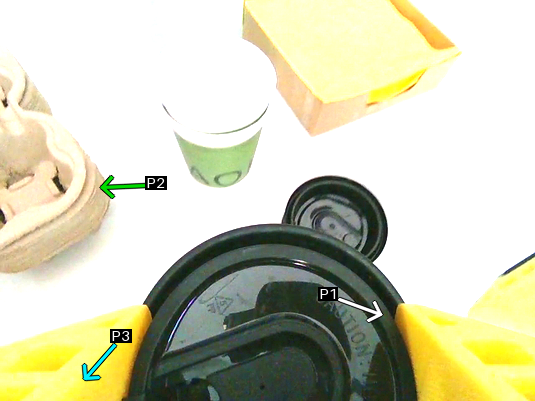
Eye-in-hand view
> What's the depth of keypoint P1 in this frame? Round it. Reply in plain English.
About 9 centimeters.
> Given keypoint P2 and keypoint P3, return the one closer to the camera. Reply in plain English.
keypoint P3
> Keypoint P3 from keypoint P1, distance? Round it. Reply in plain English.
Best guess: 7 centimeters.
